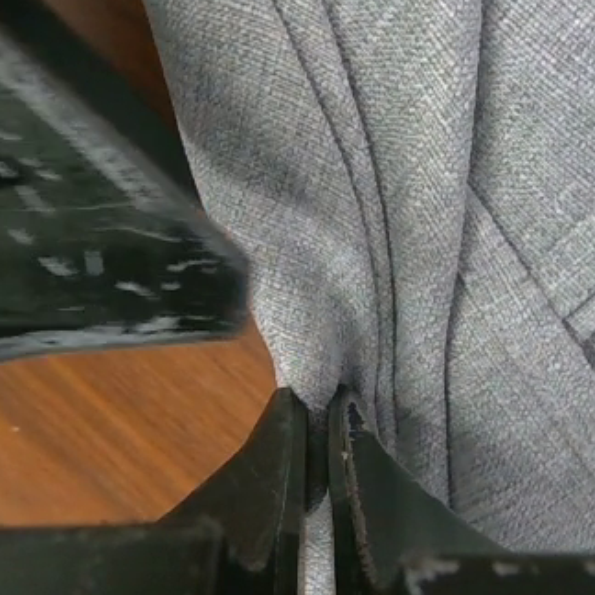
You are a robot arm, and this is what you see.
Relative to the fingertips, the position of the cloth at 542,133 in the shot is higher.
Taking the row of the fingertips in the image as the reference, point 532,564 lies below it.
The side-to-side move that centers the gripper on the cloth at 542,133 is 36 millimetres to the right.
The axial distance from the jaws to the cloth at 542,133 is 16 millimetres.
